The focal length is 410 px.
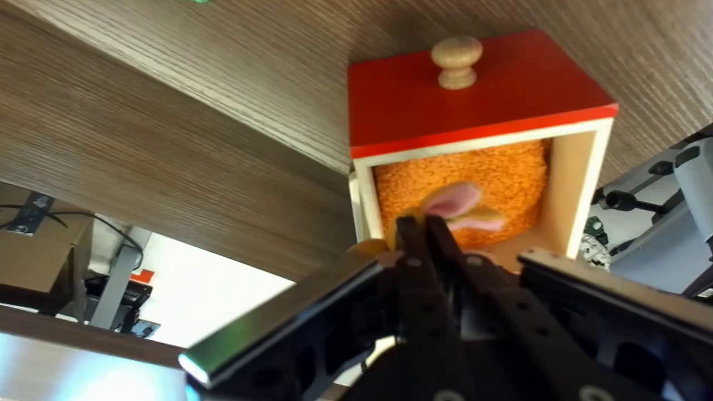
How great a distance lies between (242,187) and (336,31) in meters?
0.154

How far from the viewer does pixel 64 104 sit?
27.8 centimetres

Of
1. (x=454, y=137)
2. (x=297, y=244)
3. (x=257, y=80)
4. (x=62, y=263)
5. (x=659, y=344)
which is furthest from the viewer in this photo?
(x=62, y=263)

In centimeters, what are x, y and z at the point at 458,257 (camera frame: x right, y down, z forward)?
(3.3, 1.8, 13.2)

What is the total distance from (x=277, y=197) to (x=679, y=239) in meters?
0.876

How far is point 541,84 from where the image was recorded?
19.3cm

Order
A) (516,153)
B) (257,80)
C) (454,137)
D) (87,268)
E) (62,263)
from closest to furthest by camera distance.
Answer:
1. (454,137)
2. (516,153)
3. (257,80)
4. (62,263)
5. (87,268)

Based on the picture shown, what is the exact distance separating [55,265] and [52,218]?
171 millimetres

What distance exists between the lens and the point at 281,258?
0.406 m

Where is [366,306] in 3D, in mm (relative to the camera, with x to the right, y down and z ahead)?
(3, 30, 117)

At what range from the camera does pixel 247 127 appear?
0.291 m

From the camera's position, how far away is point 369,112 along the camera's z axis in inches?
8.03

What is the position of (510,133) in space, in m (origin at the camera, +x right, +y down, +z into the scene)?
(0.068, -0.030, 0.180)

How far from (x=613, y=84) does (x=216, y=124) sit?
267mm

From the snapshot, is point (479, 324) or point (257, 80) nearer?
point (479, 324)

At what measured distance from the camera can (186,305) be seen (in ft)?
6.867

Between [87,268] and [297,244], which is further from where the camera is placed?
[87,268]

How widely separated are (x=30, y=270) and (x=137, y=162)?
1372 mm

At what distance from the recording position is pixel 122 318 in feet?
6.414

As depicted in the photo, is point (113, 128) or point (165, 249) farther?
point (165, 249)

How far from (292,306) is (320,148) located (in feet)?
0.703

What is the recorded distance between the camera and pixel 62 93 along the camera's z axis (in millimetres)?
272

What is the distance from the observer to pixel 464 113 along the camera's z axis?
189mm
